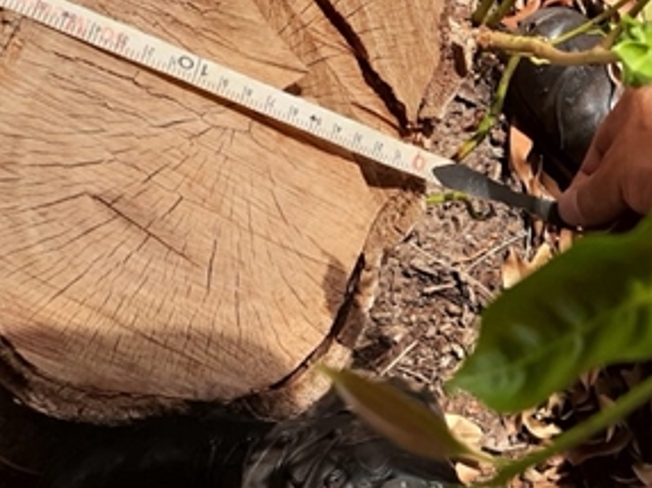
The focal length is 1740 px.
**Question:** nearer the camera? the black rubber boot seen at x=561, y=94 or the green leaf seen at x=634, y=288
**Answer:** The green leaf

